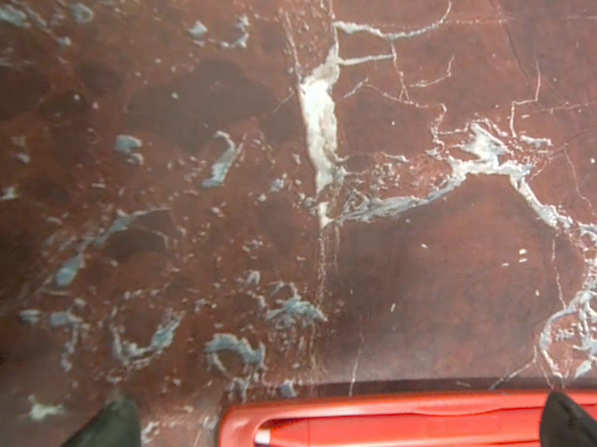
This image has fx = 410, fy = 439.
[INFO] TCP centering move for the stylus: 17 mm right; 31 mm down.
